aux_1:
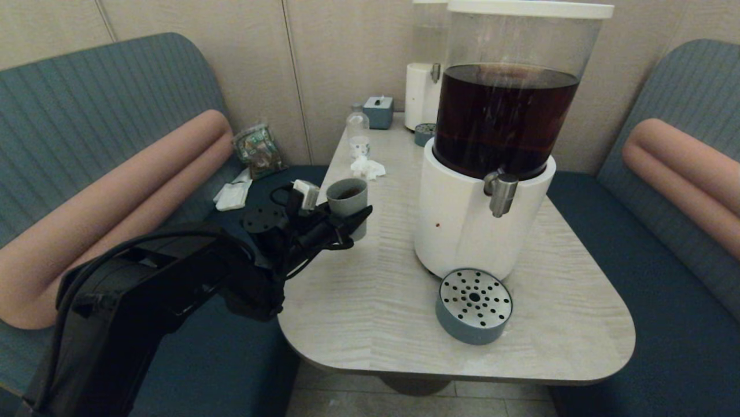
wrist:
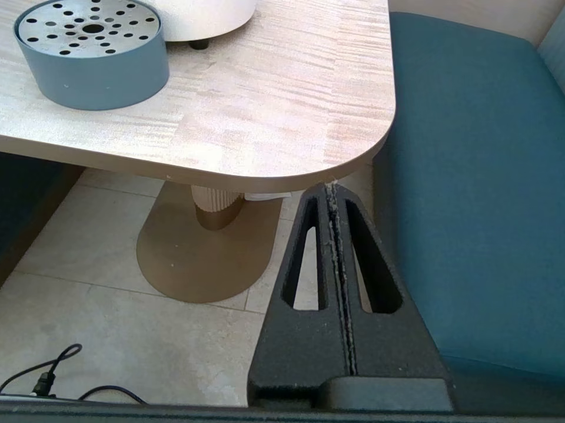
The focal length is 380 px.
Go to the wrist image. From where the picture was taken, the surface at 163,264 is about 1069 millimeters away.
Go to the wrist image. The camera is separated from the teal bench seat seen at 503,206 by 752 millimeters.
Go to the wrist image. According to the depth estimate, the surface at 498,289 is 632 millimeters from the camera.
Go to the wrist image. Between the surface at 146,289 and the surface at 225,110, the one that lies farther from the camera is the surface at 146,289.
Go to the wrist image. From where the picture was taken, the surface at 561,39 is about 1151 millimeters away.
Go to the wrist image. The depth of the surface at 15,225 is 968 millimeters.
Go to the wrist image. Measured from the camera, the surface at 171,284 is 1033 millimeters away.
